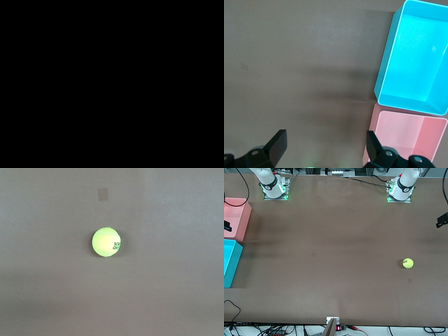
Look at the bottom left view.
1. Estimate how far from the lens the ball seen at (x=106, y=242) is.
About 50.2 cm
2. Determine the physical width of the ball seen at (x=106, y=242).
About 6.7 cm
